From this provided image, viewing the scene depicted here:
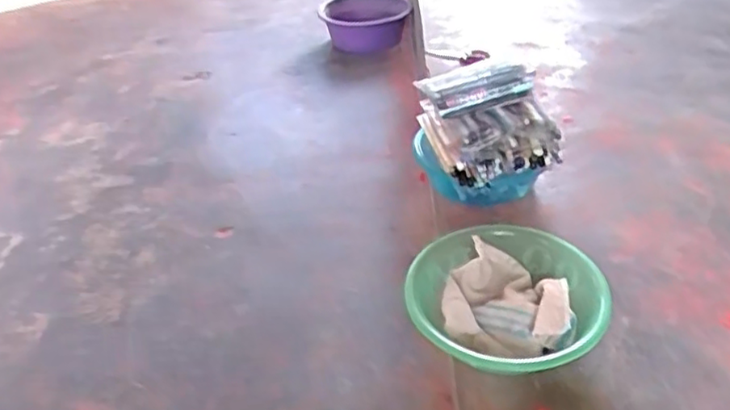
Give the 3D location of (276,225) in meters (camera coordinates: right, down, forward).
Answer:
(-0.191, 0.044, 1.379)

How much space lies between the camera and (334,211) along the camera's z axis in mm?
1395

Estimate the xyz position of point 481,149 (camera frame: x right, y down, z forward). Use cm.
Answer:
(16.4, -7.8, 89.8)

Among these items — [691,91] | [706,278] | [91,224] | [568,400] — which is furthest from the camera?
[91,224]

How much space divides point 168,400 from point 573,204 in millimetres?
708

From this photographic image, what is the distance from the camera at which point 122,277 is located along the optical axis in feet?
4.053

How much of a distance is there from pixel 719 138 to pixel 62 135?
1620 millimetres

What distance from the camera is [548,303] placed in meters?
0.731

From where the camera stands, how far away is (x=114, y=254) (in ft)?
4.442

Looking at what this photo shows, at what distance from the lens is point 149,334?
1.094 meters

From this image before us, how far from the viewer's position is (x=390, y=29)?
2.036 m

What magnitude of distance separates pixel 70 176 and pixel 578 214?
1285 mm

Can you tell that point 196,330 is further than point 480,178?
Yes

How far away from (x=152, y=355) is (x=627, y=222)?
792 mm

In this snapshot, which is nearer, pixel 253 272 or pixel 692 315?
pixel 692 315

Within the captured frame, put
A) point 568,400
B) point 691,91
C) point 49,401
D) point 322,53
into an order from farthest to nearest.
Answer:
1. point 322,53
2. point 691,91
3. point 49,401
4. point 568,400

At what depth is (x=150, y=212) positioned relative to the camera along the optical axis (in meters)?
1.460

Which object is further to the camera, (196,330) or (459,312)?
(196,330)

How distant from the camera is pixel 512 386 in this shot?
0.763 m

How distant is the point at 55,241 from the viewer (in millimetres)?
1382

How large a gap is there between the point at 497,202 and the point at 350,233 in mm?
411

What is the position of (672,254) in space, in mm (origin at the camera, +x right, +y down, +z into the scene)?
(434, 70, 903)

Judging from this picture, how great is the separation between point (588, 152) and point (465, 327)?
0.484 meters
